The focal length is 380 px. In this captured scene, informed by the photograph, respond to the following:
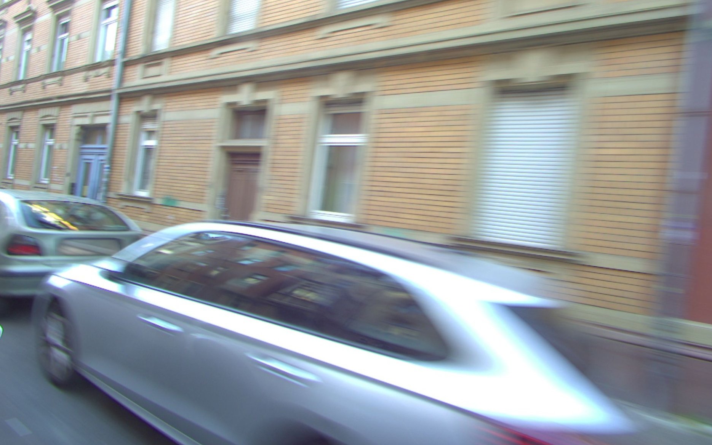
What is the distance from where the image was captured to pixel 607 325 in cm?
431

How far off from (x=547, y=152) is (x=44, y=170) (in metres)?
15.7

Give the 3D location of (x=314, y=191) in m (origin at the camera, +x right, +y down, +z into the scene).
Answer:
(-0.75, -0.54, 6.90)

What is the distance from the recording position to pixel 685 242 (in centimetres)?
401

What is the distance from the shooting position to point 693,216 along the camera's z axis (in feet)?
13.2

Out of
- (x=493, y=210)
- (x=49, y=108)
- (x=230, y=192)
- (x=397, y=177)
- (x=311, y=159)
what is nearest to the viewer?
(x=493, y=210)

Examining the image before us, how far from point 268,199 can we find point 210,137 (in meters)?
2.27

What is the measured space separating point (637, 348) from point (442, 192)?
9.40ft

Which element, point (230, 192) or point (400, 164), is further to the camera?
point (230, 192)

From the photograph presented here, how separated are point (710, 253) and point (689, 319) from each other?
2.31ft

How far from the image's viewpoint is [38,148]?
13086mm

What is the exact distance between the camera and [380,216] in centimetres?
596

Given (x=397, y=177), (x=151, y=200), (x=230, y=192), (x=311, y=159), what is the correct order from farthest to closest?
1. (x=151, y=200)
2. (x=230, y=192)
3. (x=311, y=159)
4. (x=397, y=177)

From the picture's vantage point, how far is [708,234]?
3.95 meters

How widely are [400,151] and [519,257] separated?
2.30 meters

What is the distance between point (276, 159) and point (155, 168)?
3.92 m

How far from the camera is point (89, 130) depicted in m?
11.7

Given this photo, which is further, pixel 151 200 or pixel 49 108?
pixel 49 108

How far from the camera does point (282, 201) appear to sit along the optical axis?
7051mm

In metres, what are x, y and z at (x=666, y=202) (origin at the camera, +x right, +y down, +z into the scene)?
(3.43, -0.21, 4.17)

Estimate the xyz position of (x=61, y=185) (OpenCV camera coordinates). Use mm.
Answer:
(-9341, -1120, 11921)

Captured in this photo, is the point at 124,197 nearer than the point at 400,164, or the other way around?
the point at 400,164

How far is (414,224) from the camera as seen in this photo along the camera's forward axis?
5646 millimetres
